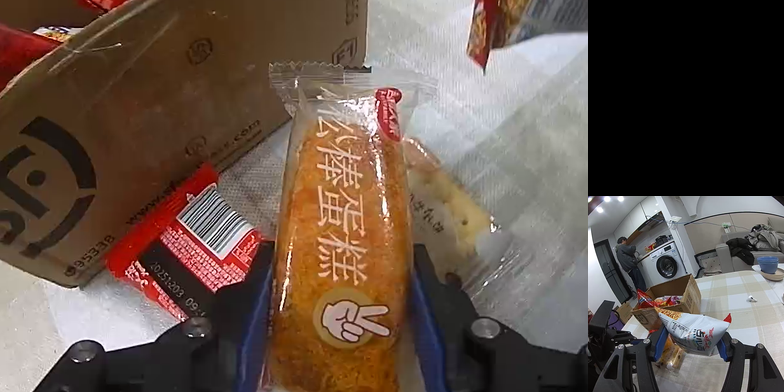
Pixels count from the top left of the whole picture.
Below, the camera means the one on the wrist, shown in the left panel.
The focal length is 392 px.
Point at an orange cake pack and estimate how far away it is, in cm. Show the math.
Position in the image: (340, 256)
Endpoints: (277, 231), (411, 241)
Apparent size = √((411 − 277)² + (241 − 231)²) = 134 px
True size ≈ 4.1 cm
Depth = focal length × true size ÷ apparent size = 392 × 4.1 ÷ 134 = 12.0 cm
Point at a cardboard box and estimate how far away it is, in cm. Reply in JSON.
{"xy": [150, 84], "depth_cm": 14.5}
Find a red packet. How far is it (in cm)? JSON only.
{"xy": [188, 243], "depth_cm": 18.4}
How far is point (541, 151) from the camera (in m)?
0.245
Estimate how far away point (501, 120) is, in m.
0.260
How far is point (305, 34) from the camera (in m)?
0.196
